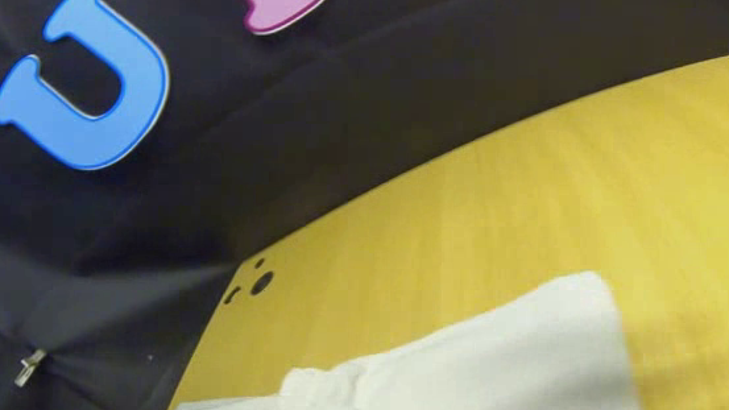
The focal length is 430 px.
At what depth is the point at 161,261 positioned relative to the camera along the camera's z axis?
0.774 m

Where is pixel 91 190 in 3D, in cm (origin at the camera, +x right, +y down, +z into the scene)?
(-48.0, -6.5, 64.1)

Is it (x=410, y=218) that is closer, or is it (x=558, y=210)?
(x=558, y=210)

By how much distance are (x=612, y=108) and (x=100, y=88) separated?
707mm

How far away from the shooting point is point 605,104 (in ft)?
1.664

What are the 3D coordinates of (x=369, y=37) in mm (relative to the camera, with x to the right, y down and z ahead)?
(0, -249, 510)

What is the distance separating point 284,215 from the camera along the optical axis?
729 millimetres

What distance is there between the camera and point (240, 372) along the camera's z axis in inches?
20.20

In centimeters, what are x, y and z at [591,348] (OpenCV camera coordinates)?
(13.5, 9.1, 21.1)

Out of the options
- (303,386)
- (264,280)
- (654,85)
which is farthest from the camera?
(264,280)

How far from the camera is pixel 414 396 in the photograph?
0.264 meters

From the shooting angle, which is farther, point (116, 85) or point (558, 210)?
point (116, 85)

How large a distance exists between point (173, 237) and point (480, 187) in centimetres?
55.7

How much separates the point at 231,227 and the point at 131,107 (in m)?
0.311

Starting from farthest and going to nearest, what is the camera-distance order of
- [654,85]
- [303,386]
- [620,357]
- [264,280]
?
[264,280], [654,85], [303,386], [620,357]

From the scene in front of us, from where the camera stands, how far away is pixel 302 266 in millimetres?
659

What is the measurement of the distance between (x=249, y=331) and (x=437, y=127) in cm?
44.1

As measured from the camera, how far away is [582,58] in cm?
50.9

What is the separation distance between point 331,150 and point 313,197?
10.7cm

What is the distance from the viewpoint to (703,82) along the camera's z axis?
42.3 cm

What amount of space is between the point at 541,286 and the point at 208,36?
51.1cm

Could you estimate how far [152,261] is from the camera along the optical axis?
0.767 metres

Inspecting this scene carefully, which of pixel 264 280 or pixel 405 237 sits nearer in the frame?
pixel 405 237
